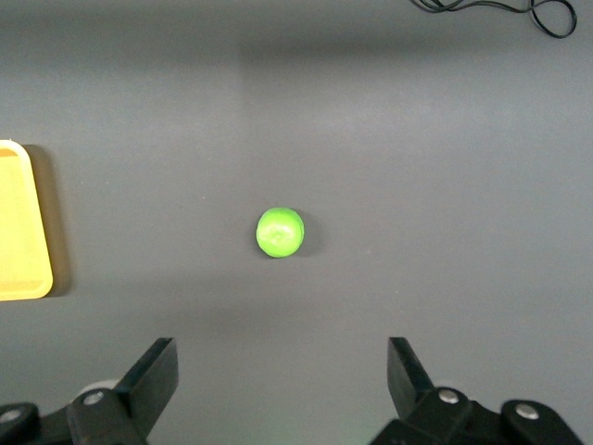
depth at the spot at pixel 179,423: 67.4 cm
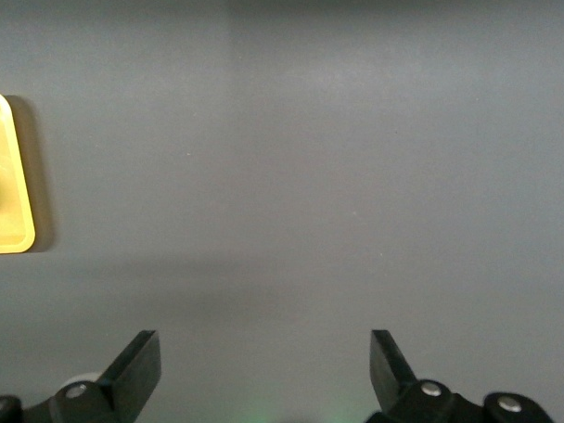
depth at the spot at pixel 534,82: 55.8 cm
